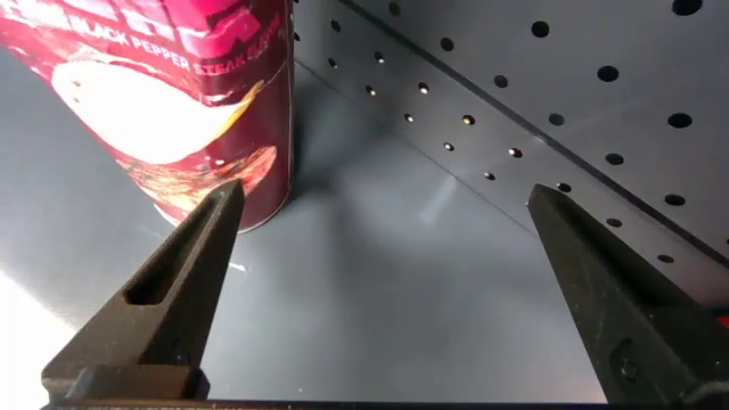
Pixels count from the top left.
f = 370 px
Q: Out of point (550, 114) and point (269, 92), which is closer in? Answer in JSON.
A: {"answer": "point (269, 92)"}
Q: Could you work out the distance between point (122, 122) and point (269, 92)? [centimetres] Answer in JSON.
A: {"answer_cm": 4.1}
Q: I'd like to know the distance between point (550, 114) and point (113, 78). [centimetres] Answer in JSON.
A: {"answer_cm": 15.1}
